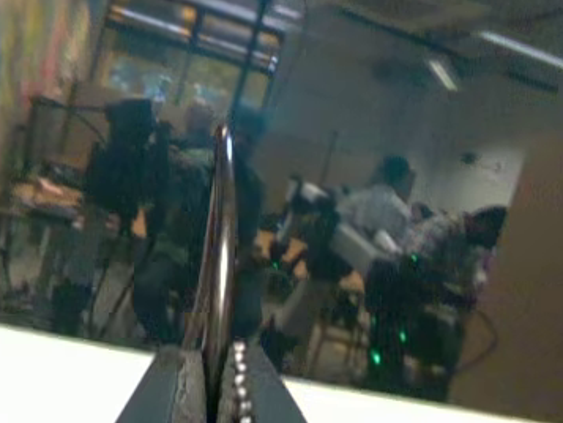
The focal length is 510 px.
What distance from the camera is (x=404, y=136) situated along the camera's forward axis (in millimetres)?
440

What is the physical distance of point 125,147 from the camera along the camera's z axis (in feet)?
1.238

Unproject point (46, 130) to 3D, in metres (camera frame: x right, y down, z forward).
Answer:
(-0.175, -0.060, 0.359)

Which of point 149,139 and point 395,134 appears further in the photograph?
point 395,134

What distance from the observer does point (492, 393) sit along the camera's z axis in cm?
50.8

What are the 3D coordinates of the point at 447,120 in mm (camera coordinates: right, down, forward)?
(136, -76, 448)

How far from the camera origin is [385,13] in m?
0.416

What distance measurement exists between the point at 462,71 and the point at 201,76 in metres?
0.219

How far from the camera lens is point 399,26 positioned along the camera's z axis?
1.382 ft

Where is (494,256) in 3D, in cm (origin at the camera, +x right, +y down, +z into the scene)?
(18.6, 3.9, 48.3)

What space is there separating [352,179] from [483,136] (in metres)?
0.122

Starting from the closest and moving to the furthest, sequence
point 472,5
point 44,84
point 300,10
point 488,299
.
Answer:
point 44,84 → point 300,10 → point 472,5 → point 488,299

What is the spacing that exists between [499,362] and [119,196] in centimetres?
37.5

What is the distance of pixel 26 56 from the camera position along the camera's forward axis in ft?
1.136

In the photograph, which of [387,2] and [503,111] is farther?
[503,111]

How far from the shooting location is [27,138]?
1.170 feet

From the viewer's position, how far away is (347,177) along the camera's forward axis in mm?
432

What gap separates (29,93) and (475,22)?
14.18 inches

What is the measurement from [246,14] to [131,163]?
143 mm

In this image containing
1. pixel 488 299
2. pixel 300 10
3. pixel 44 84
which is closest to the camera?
pixel 44 84

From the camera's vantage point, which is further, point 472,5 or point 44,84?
point 472,5

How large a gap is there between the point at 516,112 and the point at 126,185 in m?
0.334

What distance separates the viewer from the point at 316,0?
39.9 cm
